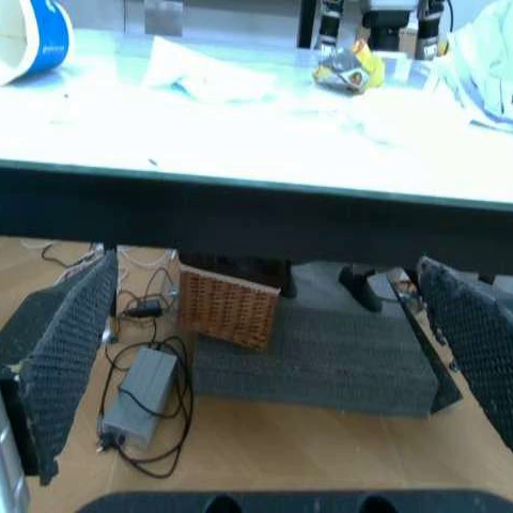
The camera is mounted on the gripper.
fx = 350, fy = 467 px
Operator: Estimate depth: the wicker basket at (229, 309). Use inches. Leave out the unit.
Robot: 41.4
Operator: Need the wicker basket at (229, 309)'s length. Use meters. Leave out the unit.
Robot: 0.283
